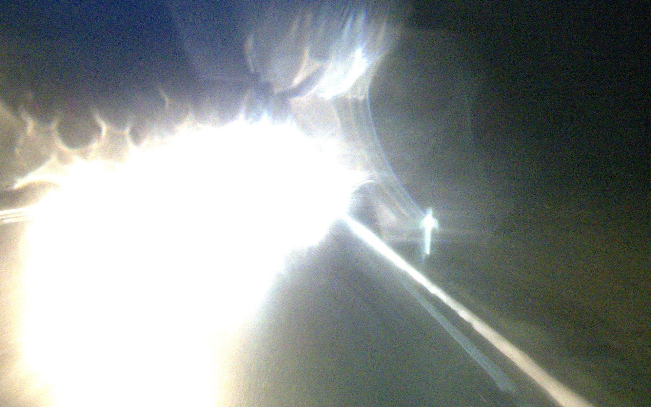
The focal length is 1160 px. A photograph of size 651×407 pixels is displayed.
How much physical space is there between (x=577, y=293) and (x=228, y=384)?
7637 millimetres

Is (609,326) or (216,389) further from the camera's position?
(609,326)

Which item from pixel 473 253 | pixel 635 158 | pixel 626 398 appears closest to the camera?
pixel 626 398

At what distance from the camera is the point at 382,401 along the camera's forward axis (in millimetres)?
8178

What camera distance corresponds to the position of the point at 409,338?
11.4 meters

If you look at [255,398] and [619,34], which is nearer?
[255,398]

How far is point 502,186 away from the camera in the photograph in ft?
120

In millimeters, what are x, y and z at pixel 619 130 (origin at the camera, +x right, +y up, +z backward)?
(5558, 1281, -21809)

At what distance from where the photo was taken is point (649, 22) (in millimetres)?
19452

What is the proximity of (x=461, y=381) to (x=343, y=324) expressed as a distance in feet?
11.3

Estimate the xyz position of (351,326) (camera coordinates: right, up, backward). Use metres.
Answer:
(0.31, -1.36, -12.48)

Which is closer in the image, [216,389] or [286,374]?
[216,389]

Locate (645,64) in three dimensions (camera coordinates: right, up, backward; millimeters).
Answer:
(5881, 2439, -21233)

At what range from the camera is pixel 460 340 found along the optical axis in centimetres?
1149

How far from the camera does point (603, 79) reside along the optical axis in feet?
74.8

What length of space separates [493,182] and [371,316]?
25065 millimetres

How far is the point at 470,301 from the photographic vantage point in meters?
14.6

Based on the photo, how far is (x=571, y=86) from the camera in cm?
2704

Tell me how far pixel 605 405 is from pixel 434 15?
1239 inches

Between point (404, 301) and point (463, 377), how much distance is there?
587cm

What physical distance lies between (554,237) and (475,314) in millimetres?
8720

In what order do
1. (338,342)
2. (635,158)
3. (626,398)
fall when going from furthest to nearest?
1. (635,158)
2. (338,342)
3. (626,398)

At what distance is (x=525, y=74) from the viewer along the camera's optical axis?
34.0m
